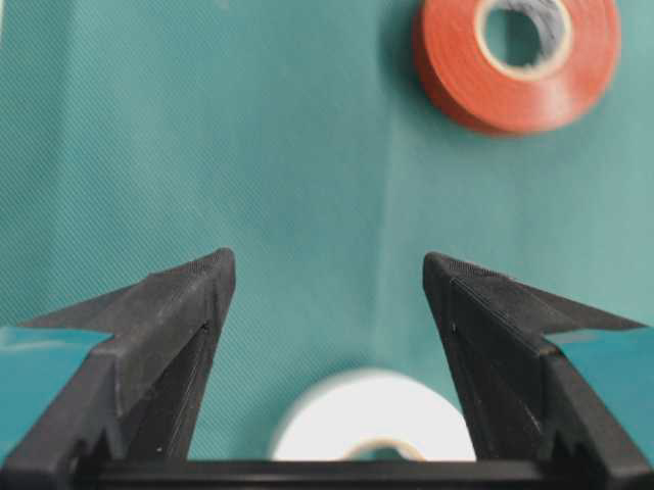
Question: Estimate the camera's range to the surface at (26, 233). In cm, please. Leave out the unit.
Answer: 22.3

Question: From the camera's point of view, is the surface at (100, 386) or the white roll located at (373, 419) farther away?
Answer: white roll located at (373, 419)

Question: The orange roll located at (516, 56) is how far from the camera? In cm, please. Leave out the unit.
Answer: 25.1

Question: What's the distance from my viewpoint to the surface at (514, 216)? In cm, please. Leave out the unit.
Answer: 25.0

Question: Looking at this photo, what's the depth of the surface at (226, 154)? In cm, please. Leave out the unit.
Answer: 23.5

